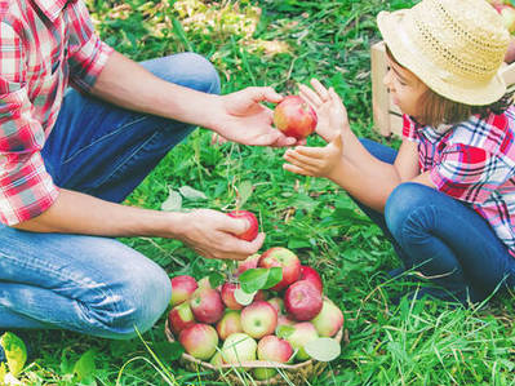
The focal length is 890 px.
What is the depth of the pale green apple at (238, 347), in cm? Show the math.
Opposite edges: (219, 349), (256, 349)
Actual size ≈ 9.8 cm
Size in pixels = 256 − 219 = 37 px
Depth = focal length × actual size ÷ size in pixels = 890 × 9.8 ÷ 37 = 235.7 cm
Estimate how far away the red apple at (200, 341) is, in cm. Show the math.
Opposite edges: (178, 339), (219, 339)
Actual size ≈ 11.0 cm
Size in pixels = 219 − 178 = 41 px
Depth = focal length × actual size ÷ size in pixels = 890 × 11.0 ÷ 41 = 238.8 cm
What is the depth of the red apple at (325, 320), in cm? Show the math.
Opposite edges: (338, 306), (319, 335)
Actual size ≈ 9.6 cm
Size in pixels = √((338 − 319)² + (335 − 306)²) = 35 px
Depth = focal length × actual size ÷ size in pixels = 890 × 9.6 ÷ 35 = 244.1 cm
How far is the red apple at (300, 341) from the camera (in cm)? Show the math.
Opposite edges: (302, 322), (302, 361)
Actual size ≈ 10.5 cm
Size in pixels = 361 − 322 = 39 px
Depth = focal length × actual size ÷ size in pixels = 890 × 10.5 ÷ 39 = 239.6 cm
